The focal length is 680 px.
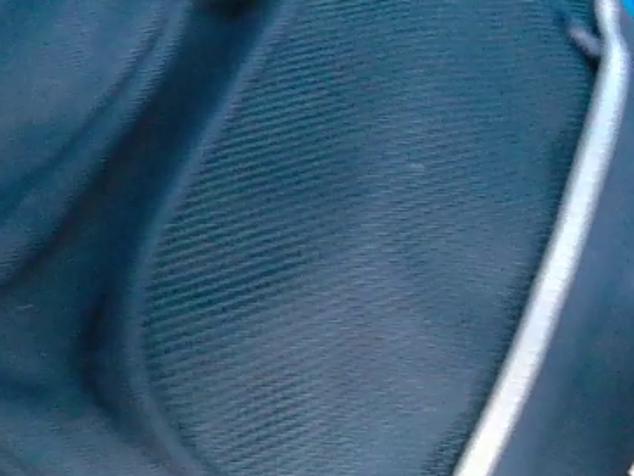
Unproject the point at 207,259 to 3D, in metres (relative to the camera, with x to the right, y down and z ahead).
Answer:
(-0.024, 0.005, 0.150)

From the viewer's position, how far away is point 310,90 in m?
0.175

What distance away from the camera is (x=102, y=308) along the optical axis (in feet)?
0.480

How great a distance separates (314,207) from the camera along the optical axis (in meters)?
0.164

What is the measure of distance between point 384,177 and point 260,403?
0.214 feet

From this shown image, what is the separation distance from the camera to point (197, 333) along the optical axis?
14.4 centimetres

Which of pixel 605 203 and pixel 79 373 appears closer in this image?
pixel 79 373

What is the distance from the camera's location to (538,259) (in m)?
0.192

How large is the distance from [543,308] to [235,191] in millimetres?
93

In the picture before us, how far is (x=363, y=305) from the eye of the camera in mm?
163

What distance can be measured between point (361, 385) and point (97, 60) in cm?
9.6

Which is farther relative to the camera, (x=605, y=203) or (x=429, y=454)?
(x=605, y=203)

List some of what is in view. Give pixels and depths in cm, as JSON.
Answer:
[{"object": "backpack", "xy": [386, 272], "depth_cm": 16.8}]

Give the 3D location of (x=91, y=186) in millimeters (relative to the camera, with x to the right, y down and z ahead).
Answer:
(-51, -11, 156)

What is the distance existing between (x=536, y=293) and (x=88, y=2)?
136 mm

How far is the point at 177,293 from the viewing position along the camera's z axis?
144 millimetres

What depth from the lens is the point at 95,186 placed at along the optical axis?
0.515 ft
